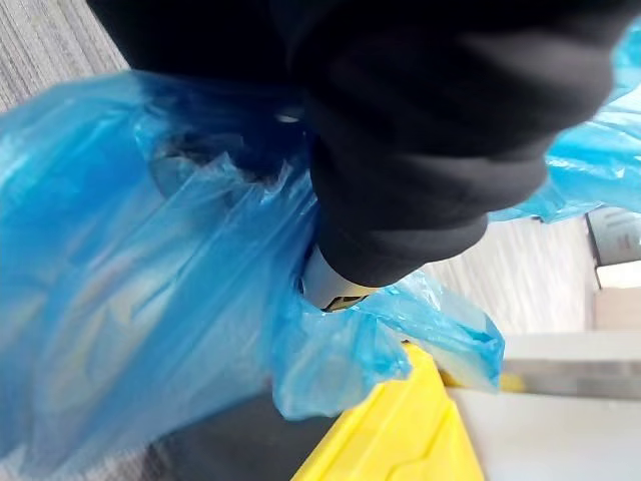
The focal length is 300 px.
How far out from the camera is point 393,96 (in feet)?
0.16

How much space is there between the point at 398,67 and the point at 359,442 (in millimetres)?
335

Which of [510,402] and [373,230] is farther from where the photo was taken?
[510,402]

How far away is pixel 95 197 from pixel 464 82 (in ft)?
0.45

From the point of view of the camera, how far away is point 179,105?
10.7cm

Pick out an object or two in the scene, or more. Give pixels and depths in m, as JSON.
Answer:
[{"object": "bag", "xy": [149, 301], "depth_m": 0.134}]

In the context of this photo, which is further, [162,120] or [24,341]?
[24,341]

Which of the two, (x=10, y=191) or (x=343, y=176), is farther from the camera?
(x=10, y=191)

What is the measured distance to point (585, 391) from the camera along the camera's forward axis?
1.209 ft

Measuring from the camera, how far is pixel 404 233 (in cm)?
7.5

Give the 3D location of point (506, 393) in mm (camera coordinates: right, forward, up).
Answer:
(252, 428, -202)

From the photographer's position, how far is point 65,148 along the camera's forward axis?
0.359 feet

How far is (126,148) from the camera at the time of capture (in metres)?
0.11

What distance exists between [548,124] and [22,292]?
0.639 feet

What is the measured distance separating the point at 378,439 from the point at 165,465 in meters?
0.43

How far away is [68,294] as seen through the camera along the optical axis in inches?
5.21

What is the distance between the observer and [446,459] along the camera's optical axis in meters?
0.38

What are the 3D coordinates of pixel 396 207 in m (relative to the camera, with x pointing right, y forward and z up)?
(0.015, 0.068, 0.010)
